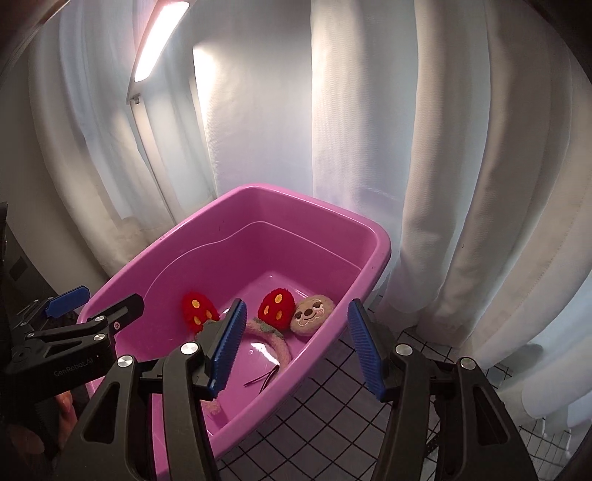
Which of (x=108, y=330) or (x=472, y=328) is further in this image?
(x=472, y=328)

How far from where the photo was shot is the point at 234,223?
355mm

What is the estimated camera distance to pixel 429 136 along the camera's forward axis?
14.1 centimetres

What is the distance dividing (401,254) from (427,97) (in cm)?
17.8

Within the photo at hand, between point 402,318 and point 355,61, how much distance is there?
0.327 metres

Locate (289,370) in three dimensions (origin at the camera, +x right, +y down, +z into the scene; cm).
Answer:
(-0.5, 8.3, 14.6)

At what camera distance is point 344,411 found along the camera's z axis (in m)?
0.263

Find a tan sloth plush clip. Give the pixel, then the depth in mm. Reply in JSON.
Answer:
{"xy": [313, 315], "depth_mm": 330}

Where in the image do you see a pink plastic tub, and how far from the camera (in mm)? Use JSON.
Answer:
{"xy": [370, 281], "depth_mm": 194}

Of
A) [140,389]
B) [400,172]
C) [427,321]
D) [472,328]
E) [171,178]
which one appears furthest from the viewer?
[171,178]

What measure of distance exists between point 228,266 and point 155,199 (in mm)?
283

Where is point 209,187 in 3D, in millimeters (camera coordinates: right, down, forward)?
(-245, -182, 587)

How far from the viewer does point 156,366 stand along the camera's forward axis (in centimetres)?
6.8

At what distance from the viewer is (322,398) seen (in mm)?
282

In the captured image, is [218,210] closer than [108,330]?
No

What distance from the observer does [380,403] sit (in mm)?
263

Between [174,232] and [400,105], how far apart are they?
1.003 ft

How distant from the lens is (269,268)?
0.443 meters

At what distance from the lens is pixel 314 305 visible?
1.136 ft

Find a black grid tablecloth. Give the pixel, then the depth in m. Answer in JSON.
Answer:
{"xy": [333, 418], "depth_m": 0.257}

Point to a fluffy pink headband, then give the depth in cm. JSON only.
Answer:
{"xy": [272, 339], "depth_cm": 33.3}
